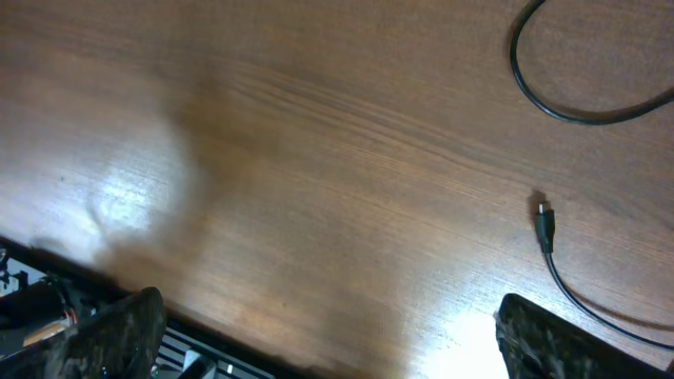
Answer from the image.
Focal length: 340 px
Straight-line range from the fingertips to the small plug: 32 cm.
